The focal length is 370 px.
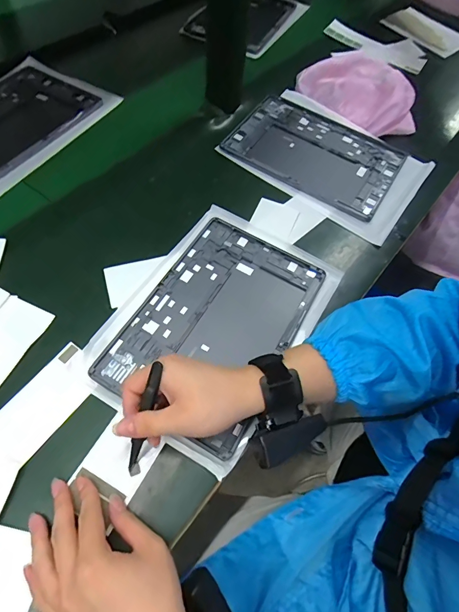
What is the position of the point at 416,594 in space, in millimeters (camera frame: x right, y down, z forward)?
(146, 226, 288)

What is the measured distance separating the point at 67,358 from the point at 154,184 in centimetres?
26.0

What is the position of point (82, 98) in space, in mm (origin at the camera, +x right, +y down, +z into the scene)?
(-250, -352, 623)

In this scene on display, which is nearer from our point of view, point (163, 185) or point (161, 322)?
point (161, 322)

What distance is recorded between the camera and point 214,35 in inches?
22.07

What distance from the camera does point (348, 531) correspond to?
0.397 meters

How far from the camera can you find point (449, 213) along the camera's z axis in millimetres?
785

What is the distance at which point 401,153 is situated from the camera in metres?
0.592

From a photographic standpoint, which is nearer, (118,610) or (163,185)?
(118,610)

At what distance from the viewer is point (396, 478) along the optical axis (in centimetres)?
37.7

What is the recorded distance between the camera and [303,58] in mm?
756

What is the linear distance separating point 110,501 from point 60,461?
2.46 inches

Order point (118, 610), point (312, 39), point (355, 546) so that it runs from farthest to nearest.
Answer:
1. point (312, 39)
2. point (355, 546)
3. point (118, 610)

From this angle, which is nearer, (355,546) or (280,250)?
(355,546)

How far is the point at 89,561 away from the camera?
0.868ft

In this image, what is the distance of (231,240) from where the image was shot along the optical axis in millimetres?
481

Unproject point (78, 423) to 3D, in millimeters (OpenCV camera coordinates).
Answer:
(-147, 115, 359)

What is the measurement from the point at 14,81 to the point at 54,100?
9.7 cm

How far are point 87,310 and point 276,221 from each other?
0.276 meters

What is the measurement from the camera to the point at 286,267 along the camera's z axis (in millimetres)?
468

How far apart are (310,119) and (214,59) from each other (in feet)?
0.601

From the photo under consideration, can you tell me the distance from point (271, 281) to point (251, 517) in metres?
0.326

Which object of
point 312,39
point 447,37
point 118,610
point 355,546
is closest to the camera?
point 118,610
